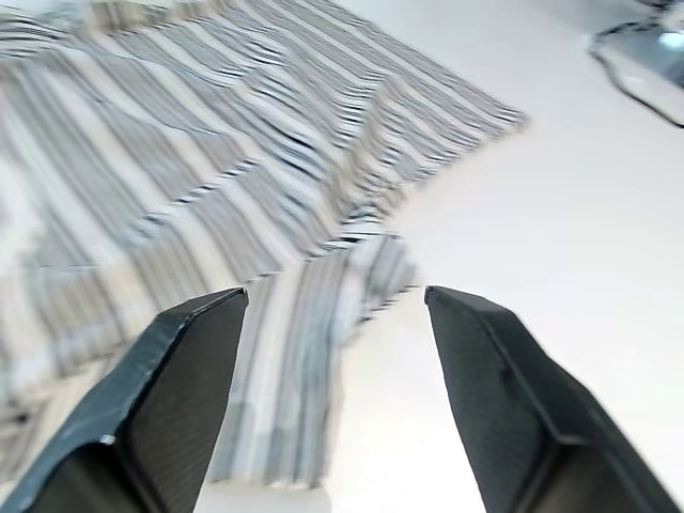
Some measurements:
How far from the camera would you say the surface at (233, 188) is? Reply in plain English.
The camera is 0.226m from the surface at (233, 188).
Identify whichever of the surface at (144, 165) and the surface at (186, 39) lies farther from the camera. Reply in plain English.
The surface at (186, 39) sits farther back.
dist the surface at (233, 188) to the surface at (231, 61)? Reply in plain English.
Best guess: 0.177m.
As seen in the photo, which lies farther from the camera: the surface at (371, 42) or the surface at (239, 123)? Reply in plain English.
The surface at (371, 42) is the farther one.
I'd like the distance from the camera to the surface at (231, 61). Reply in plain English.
0.317m.
